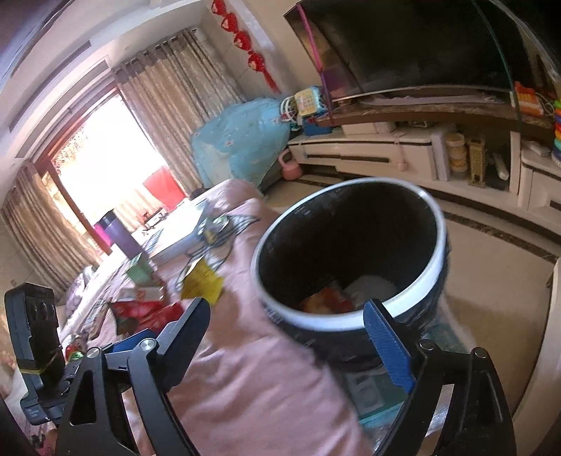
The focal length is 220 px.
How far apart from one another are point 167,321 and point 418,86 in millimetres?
1147

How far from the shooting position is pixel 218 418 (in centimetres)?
13.0

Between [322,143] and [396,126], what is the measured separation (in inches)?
18.78

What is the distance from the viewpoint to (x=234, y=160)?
1.473 m

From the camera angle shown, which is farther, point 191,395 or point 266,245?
point 266,245

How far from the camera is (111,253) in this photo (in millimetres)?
1967

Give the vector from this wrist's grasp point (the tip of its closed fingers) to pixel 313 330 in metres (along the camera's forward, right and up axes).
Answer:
(0.015, 0.019, -0.028)

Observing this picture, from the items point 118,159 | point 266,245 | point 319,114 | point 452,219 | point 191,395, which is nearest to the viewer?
point 191,395

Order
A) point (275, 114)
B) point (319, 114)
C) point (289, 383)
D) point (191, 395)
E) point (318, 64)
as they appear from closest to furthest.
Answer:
1. point (289, 383)
2. point (191, 395)
3. point (318, 64)
4. point (319, 114)
5. point (275, 114)

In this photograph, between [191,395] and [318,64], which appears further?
[318,64]

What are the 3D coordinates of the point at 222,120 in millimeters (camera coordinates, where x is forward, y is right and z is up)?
(1715, -570, 1099)

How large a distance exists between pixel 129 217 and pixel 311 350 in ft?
12.142

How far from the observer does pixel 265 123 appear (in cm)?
144.8

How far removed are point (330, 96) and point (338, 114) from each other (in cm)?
23.0

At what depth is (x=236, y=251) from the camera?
30.4 cm

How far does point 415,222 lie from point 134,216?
3714mm

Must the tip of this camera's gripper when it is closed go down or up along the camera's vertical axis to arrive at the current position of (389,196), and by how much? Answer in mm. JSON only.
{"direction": "up", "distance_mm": 88}

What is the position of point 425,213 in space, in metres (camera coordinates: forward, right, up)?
(0.178, 0.136, 0.027)

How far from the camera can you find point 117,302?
0.251m

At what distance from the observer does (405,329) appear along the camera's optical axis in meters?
0.076

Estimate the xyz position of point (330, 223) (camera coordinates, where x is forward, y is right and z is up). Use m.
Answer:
(0.284, 0.061, 0.023)

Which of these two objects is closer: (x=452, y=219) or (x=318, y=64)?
(x=452, y=219)

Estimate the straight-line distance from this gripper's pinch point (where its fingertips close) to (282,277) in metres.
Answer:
0.114

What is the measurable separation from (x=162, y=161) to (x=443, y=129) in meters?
2.500

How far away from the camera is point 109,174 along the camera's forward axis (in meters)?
2.335

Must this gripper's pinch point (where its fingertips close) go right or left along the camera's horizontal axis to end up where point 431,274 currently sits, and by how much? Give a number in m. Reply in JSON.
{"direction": "right", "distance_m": 0.103}

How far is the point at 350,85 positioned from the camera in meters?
0.941
